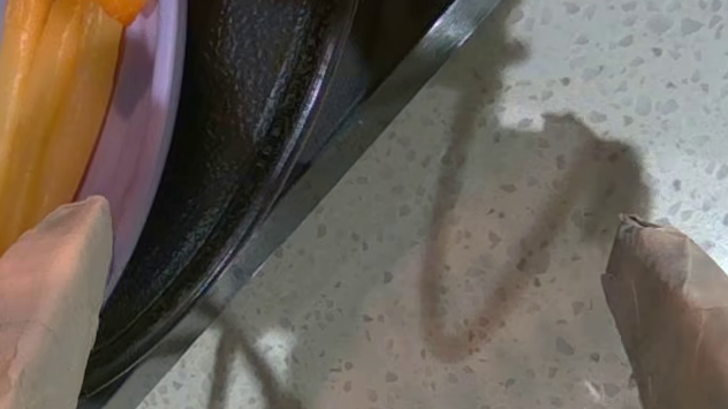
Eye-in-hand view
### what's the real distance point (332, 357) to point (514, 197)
I get 6.5 cm.

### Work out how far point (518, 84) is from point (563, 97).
Straight line: 1.1 cm.

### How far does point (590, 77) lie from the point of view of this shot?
Roughly 17.5 cm from the viewpoint.

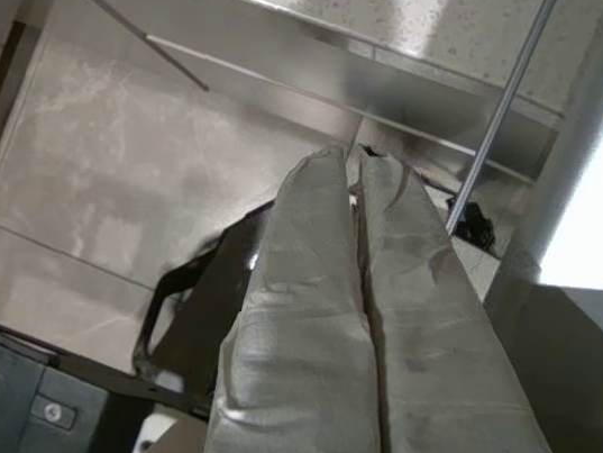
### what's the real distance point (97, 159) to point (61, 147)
I get 7.1 cm.

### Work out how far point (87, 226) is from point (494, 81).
Straight line: 100.7 cm.

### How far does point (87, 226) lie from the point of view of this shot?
Roughly 126.7 cm from the viewpoint.

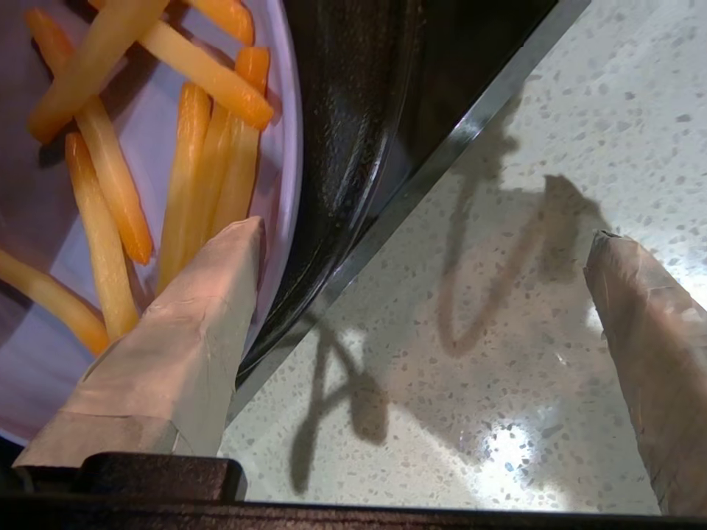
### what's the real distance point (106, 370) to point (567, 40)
I get 15.9 cm.

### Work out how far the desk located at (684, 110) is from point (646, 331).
Straight line: 8.9 cm.

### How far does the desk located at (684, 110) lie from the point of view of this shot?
Roughly 13.8 cm from the viewpoint.

